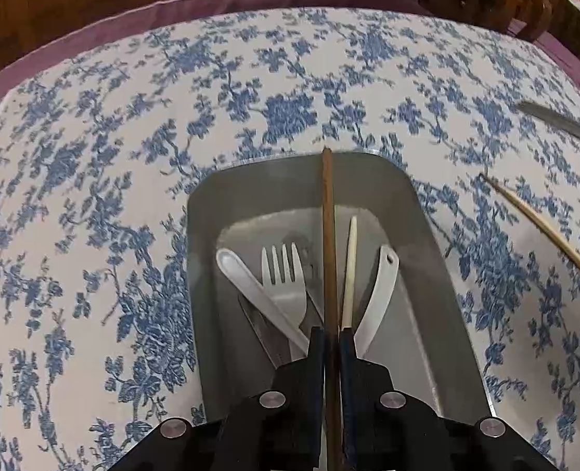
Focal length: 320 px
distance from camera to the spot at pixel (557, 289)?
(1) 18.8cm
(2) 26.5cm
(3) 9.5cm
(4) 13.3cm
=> (1)
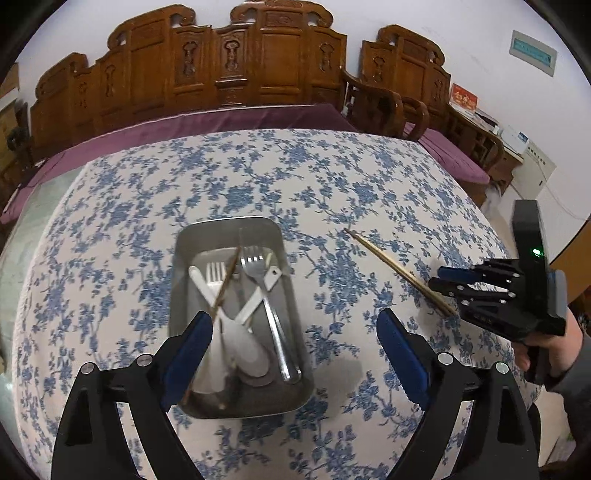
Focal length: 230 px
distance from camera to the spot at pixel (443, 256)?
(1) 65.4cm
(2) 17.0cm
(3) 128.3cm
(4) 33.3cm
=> (4)
